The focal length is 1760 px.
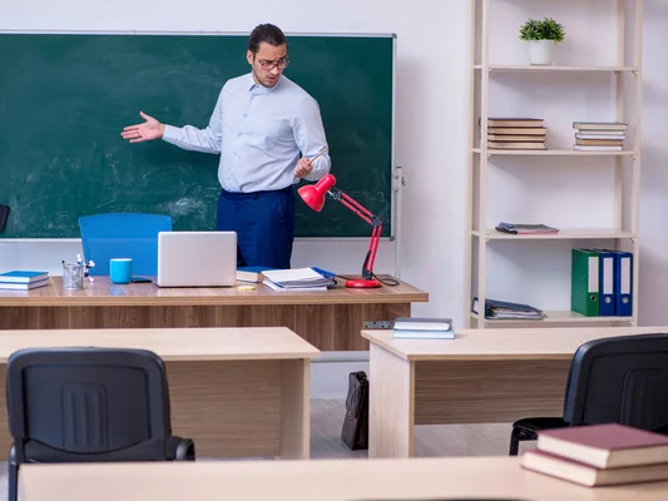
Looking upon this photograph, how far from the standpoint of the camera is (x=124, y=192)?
9.35 m

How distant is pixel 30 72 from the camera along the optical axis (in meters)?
9.14

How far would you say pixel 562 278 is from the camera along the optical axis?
10340mm

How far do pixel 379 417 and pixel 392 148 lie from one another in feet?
12.6

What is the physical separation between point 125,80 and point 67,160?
1.73 feet

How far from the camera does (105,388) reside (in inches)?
175

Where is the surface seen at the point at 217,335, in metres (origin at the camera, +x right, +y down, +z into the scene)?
(-0.38, 0.27, 5.68)

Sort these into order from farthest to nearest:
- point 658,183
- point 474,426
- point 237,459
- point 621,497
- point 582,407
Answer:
1. point 658,183
2. point 474,426
3. point 237,459
4. point 582,407
5. point 621,497

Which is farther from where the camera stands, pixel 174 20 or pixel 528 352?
pixel 174 20

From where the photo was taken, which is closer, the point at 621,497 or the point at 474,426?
the point at 621,497

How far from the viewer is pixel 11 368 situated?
437 centimetres

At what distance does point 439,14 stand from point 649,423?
17.2ft

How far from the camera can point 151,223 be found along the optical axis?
833 centimetres

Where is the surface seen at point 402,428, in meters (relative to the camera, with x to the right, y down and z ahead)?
(0.22, 0.56, 5.49)

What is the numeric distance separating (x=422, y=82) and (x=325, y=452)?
288 centimetres

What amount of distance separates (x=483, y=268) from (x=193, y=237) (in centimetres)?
277

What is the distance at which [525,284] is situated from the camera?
10.3 meters

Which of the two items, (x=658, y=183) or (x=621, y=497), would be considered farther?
(x=658, y=183)

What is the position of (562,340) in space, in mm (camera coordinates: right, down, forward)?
(749, 294, 5763)

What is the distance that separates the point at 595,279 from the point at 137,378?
580cm

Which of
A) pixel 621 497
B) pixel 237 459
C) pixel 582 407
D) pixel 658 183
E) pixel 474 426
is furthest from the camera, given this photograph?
pixel 658 183

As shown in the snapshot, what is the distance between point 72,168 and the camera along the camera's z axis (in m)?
9.26

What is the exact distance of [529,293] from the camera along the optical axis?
1027 centimetres
